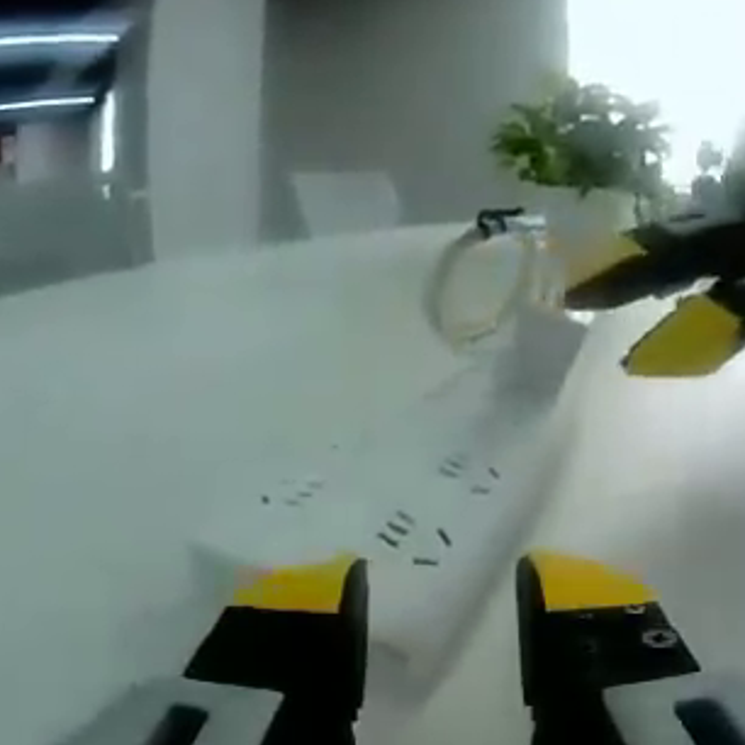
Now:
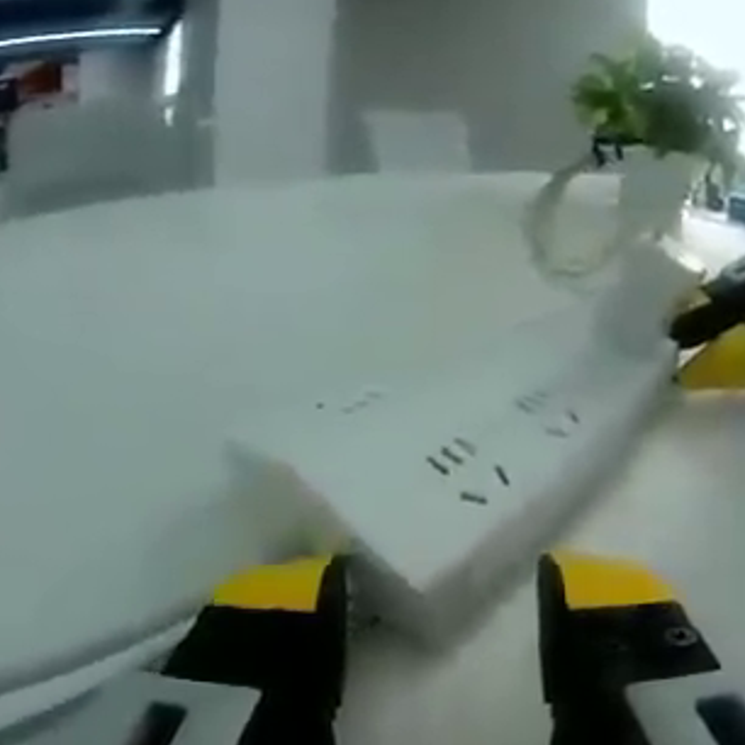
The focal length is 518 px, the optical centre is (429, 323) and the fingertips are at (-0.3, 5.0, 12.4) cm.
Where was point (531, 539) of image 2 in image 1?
[479, 595]
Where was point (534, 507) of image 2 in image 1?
[478, 564]
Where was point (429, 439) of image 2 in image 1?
[376, 515]
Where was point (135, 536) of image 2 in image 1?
[102, 632]
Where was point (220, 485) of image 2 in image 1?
[180, 578]
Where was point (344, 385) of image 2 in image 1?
[286, 474]
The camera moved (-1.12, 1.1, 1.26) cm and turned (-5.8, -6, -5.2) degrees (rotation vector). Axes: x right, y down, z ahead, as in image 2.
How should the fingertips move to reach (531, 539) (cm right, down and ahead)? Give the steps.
In image 1: (479, 595)
Lens distortion: too large to triangulate
Estimated depth ≈ 14.1 cm
Right of the camera ≈ 3.0 cm
Down from the camera ≈ 6.4 cm
From the fingertips = (right, down, depth) - fingertips = (3.0, 6.4, 14.1) - (-0.3, 5.0, 12.4) = (3.3, 1.4, 1.7) cm
Between the fingers? no
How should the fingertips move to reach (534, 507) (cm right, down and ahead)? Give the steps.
In image 1: (478, 564)
Lens distortion: too large to triangulate
Estimated depth ≈ 13.7 cm
Right of the camera ≈ 3.0 cm
Down from the camera ≈ 5.2 cm
From the fingertips = (right, down, depth) - fingertips = (3.0, 5.2, 13.7) - (-0.3, 5.0, 12.4) = (3.3, 0.2, 1.3) cm
Between the fingers? maybe
